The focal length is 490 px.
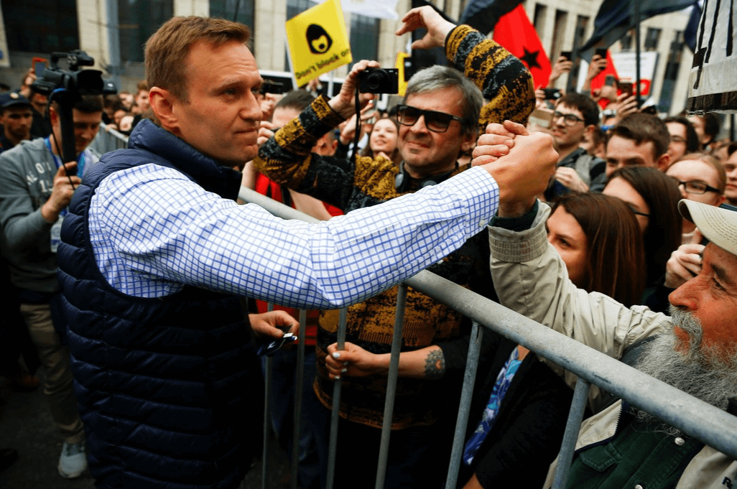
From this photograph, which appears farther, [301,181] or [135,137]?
[301,181]

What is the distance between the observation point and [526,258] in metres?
1.38

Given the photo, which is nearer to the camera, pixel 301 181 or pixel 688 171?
pixel 301 181

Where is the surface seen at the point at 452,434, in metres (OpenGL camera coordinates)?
(0.36, -0.81, -2.07)

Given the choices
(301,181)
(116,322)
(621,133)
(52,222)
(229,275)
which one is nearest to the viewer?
(229,275)

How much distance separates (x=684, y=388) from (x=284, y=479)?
2441mm

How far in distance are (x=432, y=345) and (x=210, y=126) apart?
112cm

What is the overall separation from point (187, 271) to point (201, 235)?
3.7 inches

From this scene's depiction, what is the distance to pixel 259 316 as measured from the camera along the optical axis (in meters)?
1.75

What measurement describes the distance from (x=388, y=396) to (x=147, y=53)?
48.2 inches

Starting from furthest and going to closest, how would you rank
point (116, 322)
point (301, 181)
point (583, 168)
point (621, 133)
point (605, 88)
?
point (605, 88), point (583, 168), point (621, 133), point (301, 181), point (116, 322)

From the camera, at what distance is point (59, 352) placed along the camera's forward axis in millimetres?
3051

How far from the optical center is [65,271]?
133 centimetres

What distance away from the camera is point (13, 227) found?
2789 millimetres

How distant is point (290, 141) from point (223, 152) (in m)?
0.82

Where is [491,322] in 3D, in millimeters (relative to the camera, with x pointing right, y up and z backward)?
(289, -184, -1138)

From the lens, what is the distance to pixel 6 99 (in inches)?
201

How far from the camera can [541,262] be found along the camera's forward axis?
139 centimetres

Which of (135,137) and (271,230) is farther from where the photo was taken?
(135,137)

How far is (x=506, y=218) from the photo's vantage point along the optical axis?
4.43 feet

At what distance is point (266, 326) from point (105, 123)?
8054mm

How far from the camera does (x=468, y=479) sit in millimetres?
1675

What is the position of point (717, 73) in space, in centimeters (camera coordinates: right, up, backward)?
(68, 33, -94)
